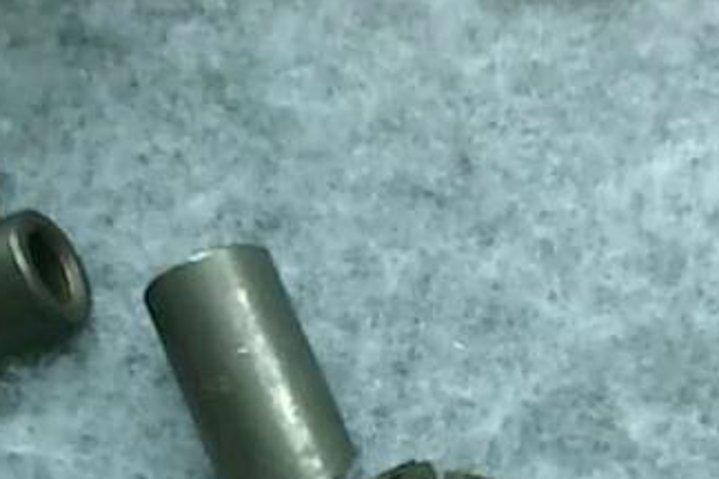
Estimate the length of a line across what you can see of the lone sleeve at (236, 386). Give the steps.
Physical span ≈ 1.8 cm
Edge pixels: (187, 407), (314, 354)
Apparent span = √((314 - 187)² + (407 - 354)²) = 138 px
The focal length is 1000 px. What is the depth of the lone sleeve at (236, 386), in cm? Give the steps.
Depth = focal length × physical span / apparent span = 1000 × 1.8 / 138 = 13.0 cm
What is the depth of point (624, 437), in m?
0.135
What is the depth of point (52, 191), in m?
0.149
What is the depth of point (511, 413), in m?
0.137
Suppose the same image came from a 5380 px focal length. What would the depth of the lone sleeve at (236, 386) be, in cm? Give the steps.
Depth = focal length × physical span / apparent span = 5380 × 1.8 / 138 = 70.2 cm
